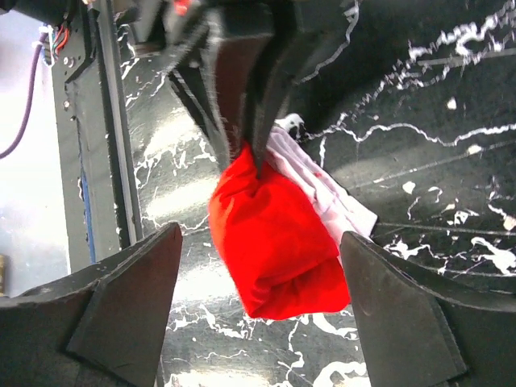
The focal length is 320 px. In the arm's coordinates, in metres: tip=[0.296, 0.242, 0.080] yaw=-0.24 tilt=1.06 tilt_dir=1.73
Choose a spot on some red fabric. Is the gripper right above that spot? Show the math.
Red fabric: at (275, 245)
Going straight down, the gripper lands at: (271, 236)
Error right in the picture ≈ 0.002 m
Error up in the picture ≈ -0.005 m
Picture right, in the arm's axes = (cos(yaw), sin(yaw)) = (cos(-0.24), sin(-0.24)) = (0.971, -0.238)
Picture up, in the arm's axes = (-sin(yaw), cos(yaw)) = (0.238, 0.971)
Move = error right × picture right + error up × picture up = 0.002 × (0.971, -0.238) + (-0.005) × (0.238, 0.971) = (0.001, -0.005) m
Goal = tip + move = (0.296, 0.242) + (0.001, -0.005) = (0.297, 0.237) m
Length of the move = √(0.001² + (-0.005)²) = 0.005 m
Lined up (within 0.02 m)? 0.005 < 0.02, so yes
